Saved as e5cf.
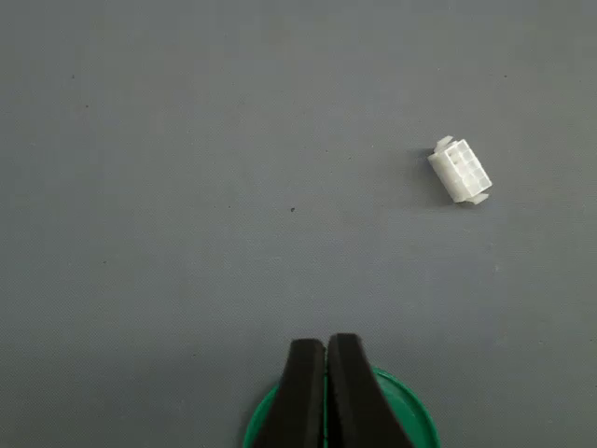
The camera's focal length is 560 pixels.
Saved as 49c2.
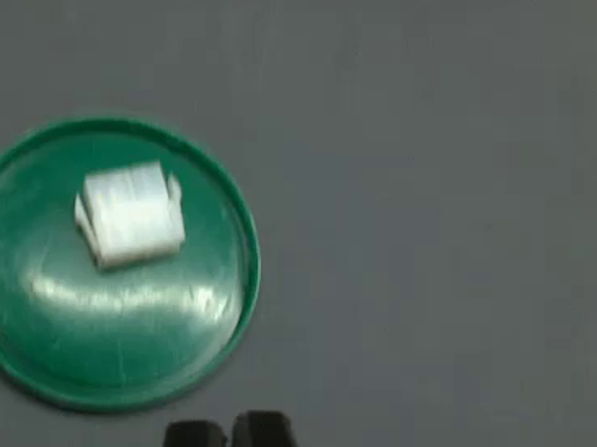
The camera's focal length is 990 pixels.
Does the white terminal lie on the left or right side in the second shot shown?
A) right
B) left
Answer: B
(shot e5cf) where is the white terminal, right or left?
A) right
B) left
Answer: A
